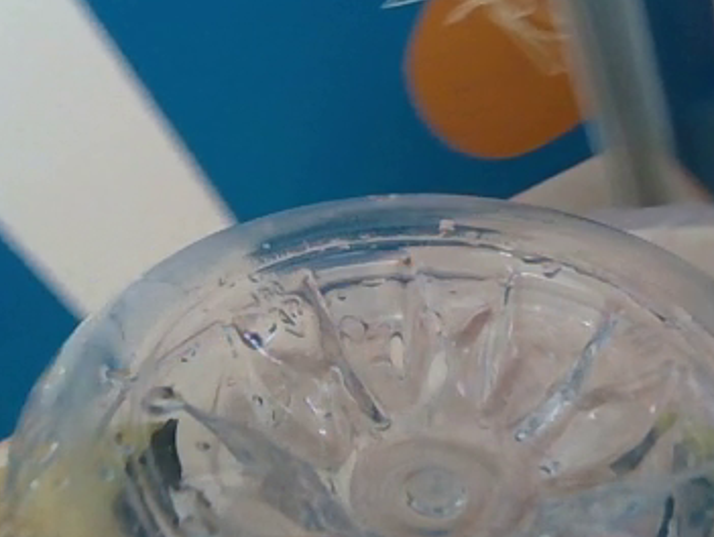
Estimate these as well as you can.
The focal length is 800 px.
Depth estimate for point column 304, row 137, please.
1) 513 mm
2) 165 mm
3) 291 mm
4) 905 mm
1) 513 mm
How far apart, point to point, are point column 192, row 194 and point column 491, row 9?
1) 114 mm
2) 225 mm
2) 225 mm
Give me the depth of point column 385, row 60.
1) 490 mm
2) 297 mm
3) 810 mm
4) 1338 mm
1) 490 mm
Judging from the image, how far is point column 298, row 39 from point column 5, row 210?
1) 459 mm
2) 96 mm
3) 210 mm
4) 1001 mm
3) 210 mm
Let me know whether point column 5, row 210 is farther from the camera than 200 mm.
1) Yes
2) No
1) Yes
